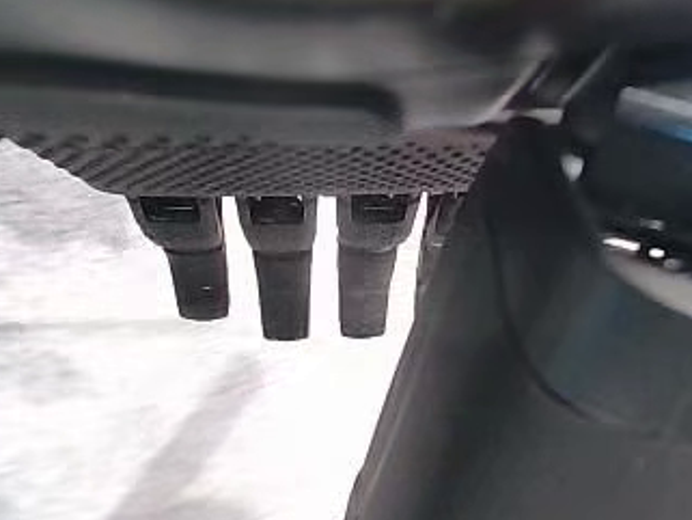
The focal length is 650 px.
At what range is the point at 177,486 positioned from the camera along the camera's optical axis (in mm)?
508

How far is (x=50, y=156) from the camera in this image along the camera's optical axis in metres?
0.08

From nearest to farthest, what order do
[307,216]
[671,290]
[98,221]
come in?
[671,290] < [307,216] < [98,221]

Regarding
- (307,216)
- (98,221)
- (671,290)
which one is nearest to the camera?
(671,290)

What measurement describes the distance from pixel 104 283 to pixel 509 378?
20.07 inches

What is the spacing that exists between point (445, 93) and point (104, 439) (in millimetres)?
488

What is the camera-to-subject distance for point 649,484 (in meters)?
0.05

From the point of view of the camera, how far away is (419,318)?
0.06 meters

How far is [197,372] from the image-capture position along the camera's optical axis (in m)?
0.55

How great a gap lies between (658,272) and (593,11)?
0.02 meters

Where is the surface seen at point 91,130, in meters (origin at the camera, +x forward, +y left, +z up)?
(0.066, 0.025, 0.012)

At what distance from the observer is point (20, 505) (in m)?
0.43

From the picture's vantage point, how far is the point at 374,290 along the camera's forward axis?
0.572 ft

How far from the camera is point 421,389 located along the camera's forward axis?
2.30 inches

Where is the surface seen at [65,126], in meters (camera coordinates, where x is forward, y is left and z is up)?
(0.065, 0.027, 0.012)

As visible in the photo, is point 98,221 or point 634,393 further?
point 98,221

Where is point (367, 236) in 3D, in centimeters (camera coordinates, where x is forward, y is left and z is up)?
(14.6, -0.4, 0.5)

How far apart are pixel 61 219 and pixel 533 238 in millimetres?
511

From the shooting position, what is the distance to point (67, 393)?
0.47 metres

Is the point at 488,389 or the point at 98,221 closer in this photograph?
the point at 488,389

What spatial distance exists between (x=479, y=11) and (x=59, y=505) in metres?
0.49

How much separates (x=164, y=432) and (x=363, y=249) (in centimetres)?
41.6
